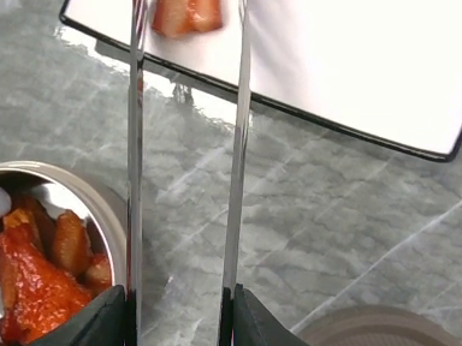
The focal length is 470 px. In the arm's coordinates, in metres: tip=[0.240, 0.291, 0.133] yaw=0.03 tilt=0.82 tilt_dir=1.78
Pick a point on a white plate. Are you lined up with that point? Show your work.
White plate: at (378, 39)
Where the gripper would land, going straight down: (226, 258)
Error right in the image ≈ 0.076 m
Error up in the image ≈ 0.113 m
Image right, in the arm's axes = (cos(yaw), sin(yaw)) = (cos(0.03), sin(0.03)) = (1.000, 0.030)
Image up, in the arm's axes = (-sin(yaw), cos(yaw)) = (-0.030, 1.000)
Move = error right × image right + error up × image up = 0.076 × (1.000, 0.030) + 0.113 × (-0.030, 1.000) = (0.073, 0.115) m
Target = tip + move = (0.240, 0.291) + (0.073, 0.115) = (0.313, 0.406) m
Distance to move = √(0.073² + 0.115²) = 0.136 m
Lined up (within 0.02 m)? 0.136 ≥ 0.02, so no
